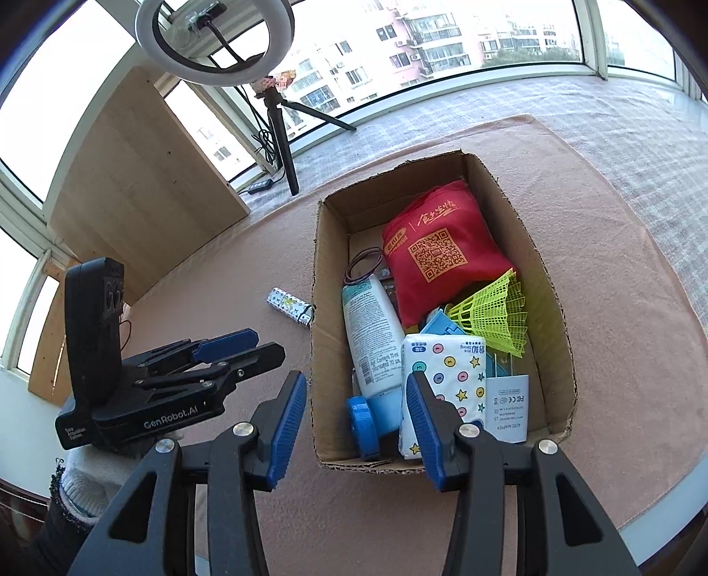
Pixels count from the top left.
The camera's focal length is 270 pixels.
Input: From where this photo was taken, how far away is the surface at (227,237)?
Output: Close to 490mm.
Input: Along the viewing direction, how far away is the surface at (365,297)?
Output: It's roughly 240mm from the lens.
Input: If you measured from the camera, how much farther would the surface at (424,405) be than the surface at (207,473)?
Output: Looks like 31mm.
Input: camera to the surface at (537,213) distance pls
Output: Looks like 233mm.
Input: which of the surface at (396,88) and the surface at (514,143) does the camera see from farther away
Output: The surface at (396,88) is further.
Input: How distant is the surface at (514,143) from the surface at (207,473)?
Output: Around 449mm.
